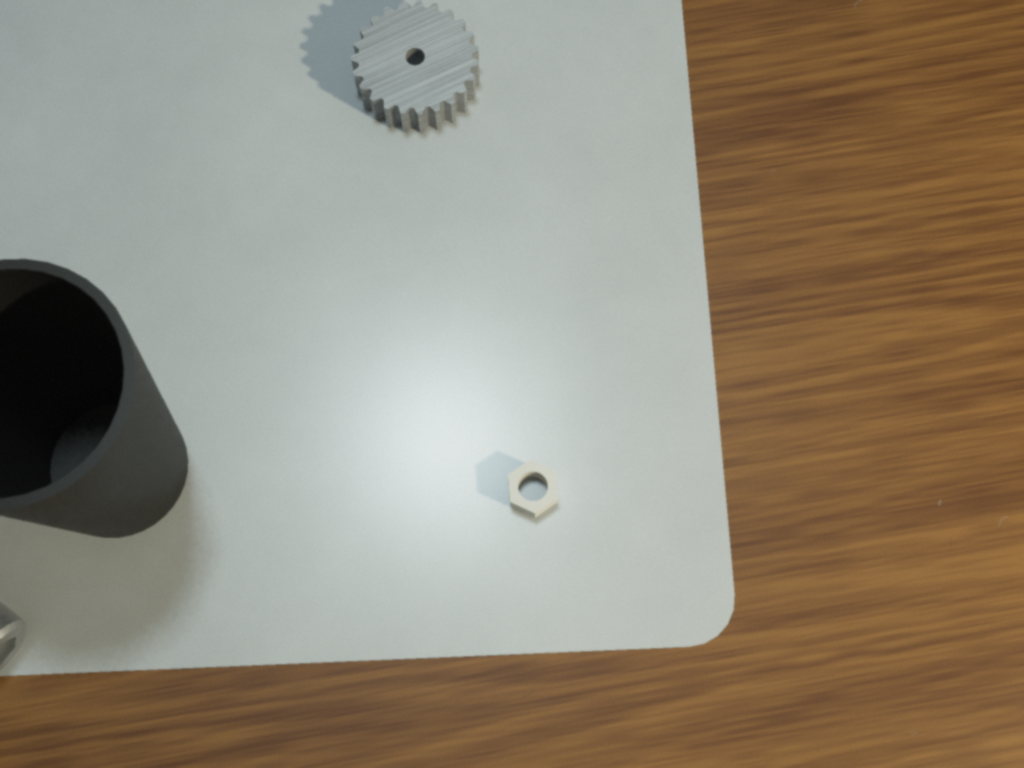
Q: In this photo, does the nut at 539,473 lie less than 100 centimetres from the point the shot was taken from? True or false?
A: True
Q: In this photo, does the cup at 77,409 lie less than 70 centimetres from the point the shot was taken from? True or false?
A: True
Q: In this photo, does the gear at 416,66 lie less than 75 centimetres from the point the shot was taken from? True or false?
A: True
